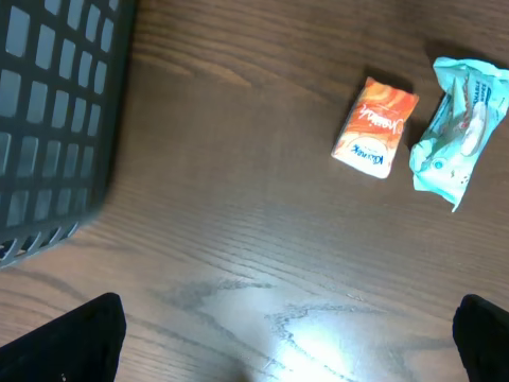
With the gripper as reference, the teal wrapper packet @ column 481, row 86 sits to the right.
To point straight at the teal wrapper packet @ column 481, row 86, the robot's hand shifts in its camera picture up.
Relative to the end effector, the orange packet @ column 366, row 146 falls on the right.
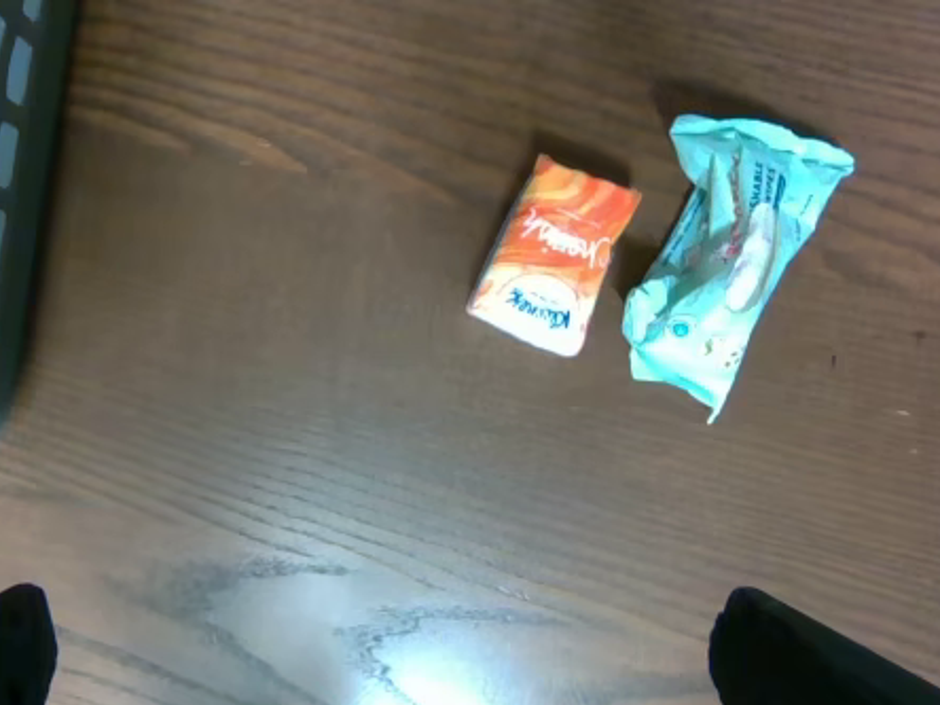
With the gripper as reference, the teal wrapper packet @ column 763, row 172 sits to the right.
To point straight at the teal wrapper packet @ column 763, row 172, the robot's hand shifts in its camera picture up.
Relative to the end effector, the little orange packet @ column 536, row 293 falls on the right.
